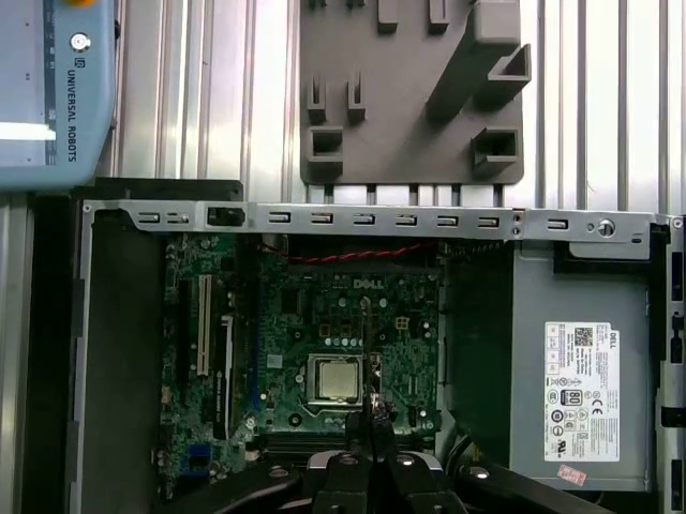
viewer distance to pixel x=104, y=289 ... 24 cm
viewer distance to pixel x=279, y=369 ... 37 cm
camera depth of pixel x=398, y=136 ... 39 cm
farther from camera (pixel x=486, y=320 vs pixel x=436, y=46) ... pixel x=436, y=46
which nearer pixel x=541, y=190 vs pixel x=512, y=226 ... pixel x=512, y=226
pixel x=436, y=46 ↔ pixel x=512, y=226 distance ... 25 cm
